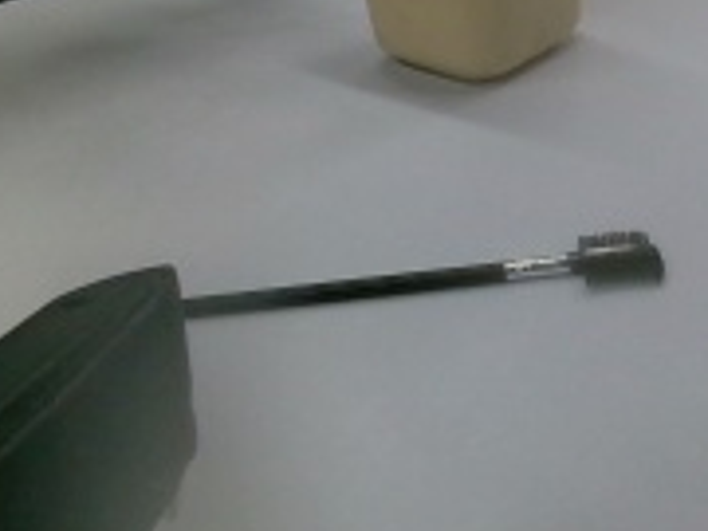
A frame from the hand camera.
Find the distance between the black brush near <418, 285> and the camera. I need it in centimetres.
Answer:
It's roughly 27.6 centimetres from the lens.
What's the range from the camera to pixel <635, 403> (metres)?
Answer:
0.217 metres from the camera.
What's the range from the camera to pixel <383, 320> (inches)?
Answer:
Approximately 10.5 inches.
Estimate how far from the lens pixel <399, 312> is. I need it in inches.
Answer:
Depth: 10.5 inches.
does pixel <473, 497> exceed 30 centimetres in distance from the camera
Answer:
No
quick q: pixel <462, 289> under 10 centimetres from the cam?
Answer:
No
